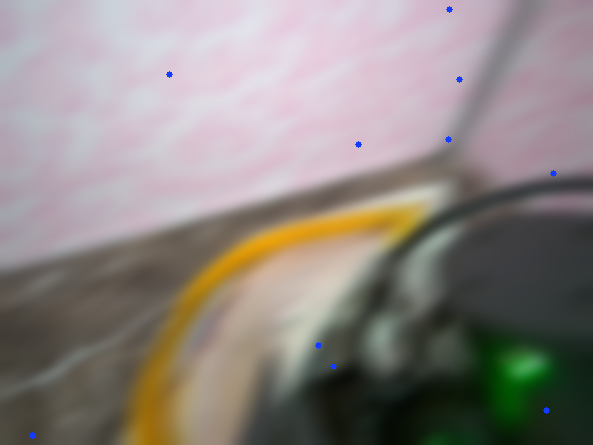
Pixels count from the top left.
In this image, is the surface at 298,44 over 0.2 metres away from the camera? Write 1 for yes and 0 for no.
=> 1
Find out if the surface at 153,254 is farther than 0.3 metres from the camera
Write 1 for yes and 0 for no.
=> 1
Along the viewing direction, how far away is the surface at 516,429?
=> 0.095 metres
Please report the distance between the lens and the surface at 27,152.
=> 0.340 metres
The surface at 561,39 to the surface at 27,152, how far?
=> 0.910 metres
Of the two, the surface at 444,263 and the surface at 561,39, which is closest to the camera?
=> The surface at 444,263
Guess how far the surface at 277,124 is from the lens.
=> 0.471 metres
